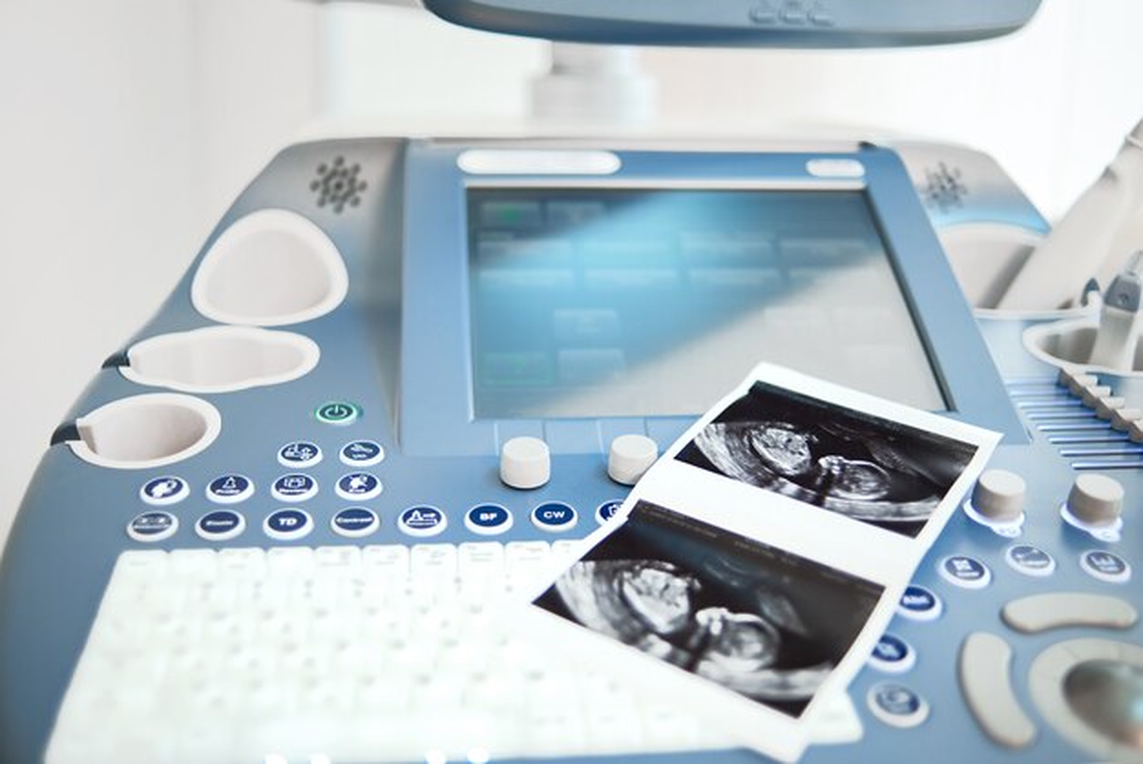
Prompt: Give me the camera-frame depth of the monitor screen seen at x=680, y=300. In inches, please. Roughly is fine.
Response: 30 in

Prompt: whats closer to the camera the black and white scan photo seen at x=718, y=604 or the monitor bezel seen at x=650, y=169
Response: the black and white scan photo

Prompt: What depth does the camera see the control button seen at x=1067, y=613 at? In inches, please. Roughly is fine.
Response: 24 in

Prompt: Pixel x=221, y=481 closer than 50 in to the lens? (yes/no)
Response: yes

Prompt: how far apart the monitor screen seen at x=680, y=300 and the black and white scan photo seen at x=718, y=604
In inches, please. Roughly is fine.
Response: 8 in

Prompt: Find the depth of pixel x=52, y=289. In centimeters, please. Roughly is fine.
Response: 90 cm

